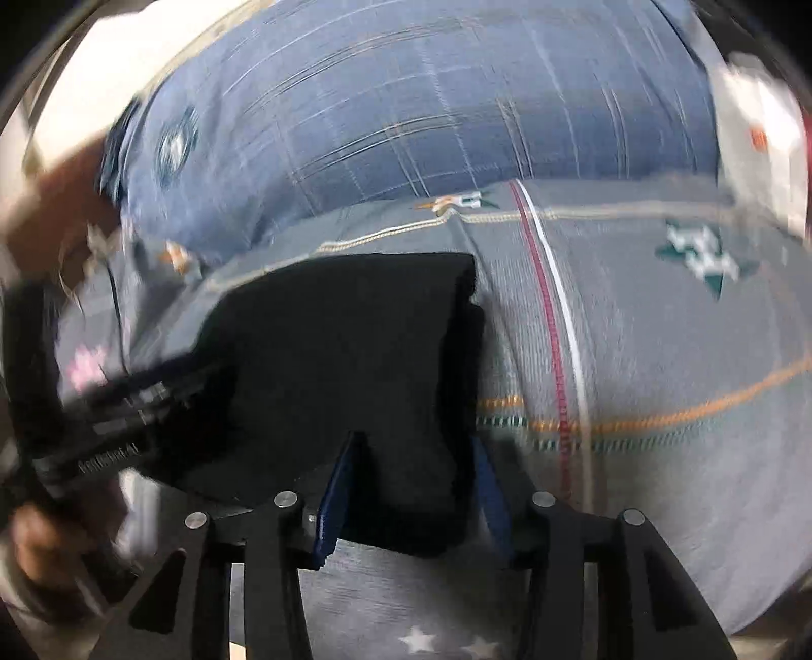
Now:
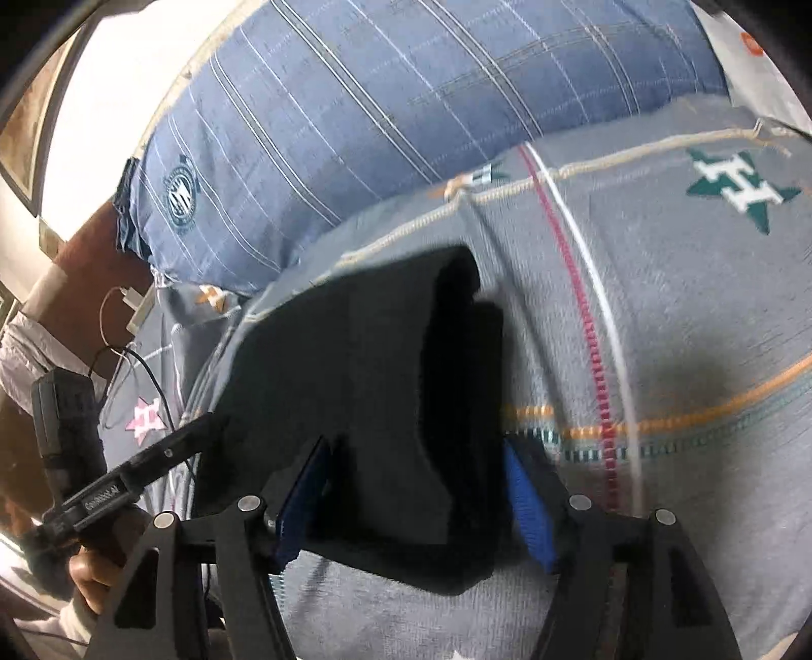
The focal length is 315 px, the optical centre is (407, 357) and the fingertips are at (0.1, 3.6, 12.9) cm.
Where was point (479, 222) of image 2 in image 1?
[468, 239]
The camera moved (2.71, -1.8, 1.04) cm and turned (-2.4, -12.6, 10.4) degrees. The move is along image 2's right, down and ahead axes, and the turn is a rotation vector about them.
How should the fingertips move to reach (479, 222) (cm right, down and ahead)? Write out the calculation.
Same point in image 1: (468, 239)
Lens distortion: too large to triangulate
Depth by eye ≈ 22.2 cm
Right of the camera ≈ 5.6 cm
Down from the camera ≈ -10.4 cm
Offset = (right, down, depth) - fingertips = (5.6, -10.4, 22.2) - (0.1, 3.6, 12.9) = (5.5, -14.0, 9.3) cm
Would closing now pinch that exact spot? no
